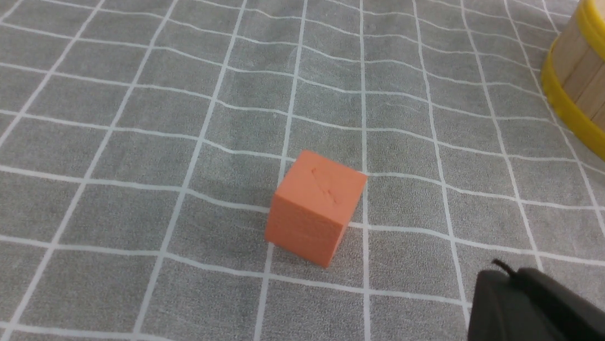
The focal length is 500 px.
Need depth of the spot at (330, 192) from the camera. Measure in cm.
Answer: 23.3
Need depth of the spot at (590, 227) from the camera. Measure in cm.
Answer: 30.2
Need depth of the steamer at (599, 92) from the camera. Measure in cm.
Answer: 34.1
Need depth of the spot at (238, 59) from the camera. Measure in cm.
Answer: 35.3
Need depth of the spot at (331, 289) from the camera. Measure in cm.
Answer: 23.8
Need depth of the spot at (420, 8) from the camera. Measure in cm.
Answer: 45.2
